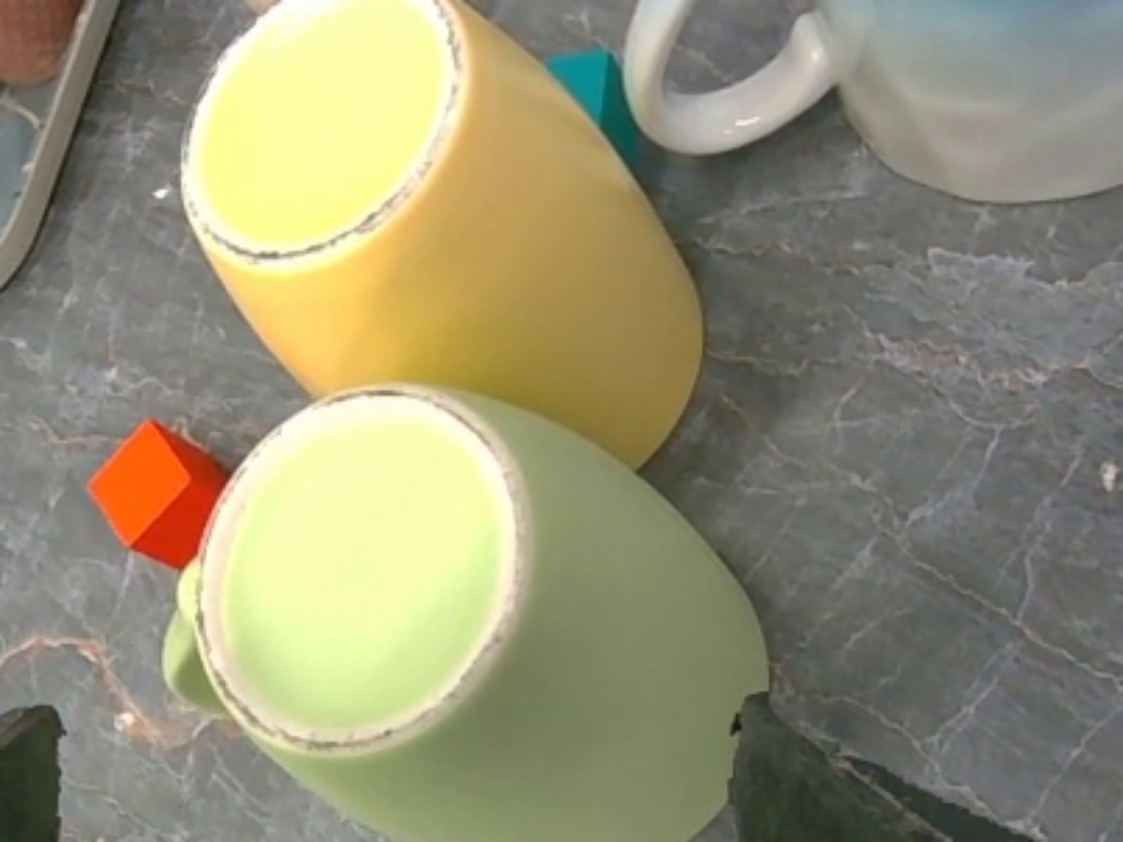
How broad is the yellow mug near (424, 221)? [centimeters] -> 7.0 cm, roughly.
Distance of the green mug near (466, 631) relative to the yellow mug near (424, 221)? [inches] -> approx 2.8 in
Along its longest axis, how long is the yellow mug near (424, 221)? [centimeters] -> Best guess, 11.8 cm.
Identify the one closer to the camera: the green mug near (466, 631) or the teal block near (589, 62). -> The green mug is in front.
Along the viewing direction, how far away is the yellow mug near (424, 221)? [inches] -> Its depth is about 7.6 in.
